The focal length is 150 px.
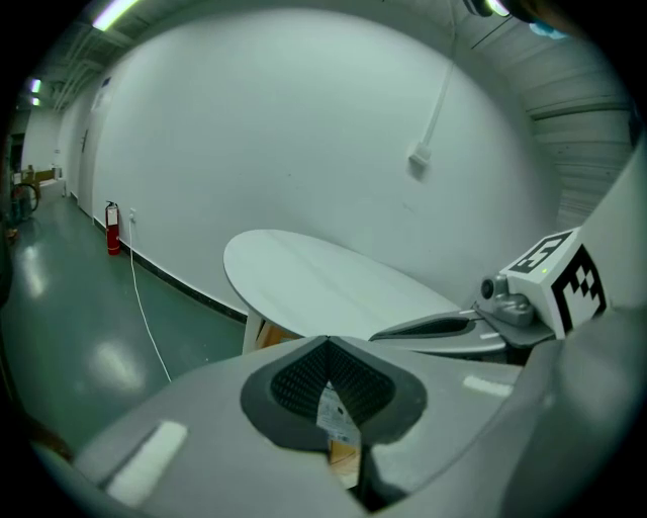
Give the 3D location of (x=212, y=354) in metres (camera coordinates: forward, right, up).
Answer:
(0.726, -0.696, -0.583)

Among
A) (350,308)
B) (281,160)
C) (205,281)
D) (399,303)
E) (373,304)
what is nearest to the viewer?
(350,308)

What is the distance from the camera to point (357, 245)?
73.7cm

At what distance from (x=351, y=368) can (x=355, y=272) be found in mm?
416

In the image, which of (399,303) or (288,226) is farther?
(288,226)

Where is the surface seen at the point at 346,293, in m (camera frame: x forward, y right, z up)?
(0.336, 0.048, -0.075)

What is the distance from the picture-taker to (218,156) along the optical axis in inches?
22.64

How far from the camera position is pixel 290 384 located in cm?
6.4

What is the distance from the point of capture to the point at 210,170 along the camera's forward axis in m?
0.599

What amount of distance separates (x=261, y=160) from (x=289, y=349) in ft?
2.544

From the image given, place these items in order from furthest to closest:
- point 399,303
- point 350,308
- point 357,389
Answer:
point 399,303, point 350,308, point 357,389

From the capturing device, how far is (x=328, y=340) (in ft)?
0.337

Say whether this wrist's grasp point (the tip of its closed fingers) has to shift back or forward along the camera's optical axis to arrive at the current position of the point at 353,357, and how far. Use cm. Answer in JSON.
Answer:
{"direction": "back", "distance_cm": 3.0}

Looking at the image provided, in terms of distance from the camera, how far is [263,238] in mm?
430

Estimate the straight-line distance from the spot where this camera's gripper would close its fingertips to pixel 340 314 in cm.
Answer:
15.8

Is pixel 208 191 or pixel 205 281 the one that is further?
pixel 205 281

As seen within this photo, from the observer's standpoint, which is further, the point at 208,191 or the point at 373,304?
the point at 208,191

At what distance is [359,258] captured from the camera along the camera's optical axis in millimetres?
674

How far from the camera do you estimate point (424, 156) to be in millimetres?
537

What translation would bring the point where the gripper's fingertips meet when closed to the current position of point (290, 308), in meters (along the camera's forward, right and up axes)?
(0.114, -0.061, -0.019)

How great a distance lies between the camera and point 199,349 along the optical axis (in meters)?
0.702

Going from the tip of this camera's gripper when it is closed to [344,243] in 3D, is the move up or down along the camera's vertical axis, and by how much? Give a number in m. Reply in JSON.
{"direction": "up", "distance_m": 0.139}

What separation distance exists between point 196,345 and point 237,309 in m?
0.361

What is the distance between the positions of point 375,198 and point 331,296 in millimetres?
553

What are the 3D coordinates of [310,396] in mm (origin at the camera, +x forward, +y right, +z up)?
(79, -9, -88)

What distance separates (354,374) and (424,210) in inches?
32.49

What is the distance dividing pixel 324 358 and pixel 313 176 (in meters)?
0.692
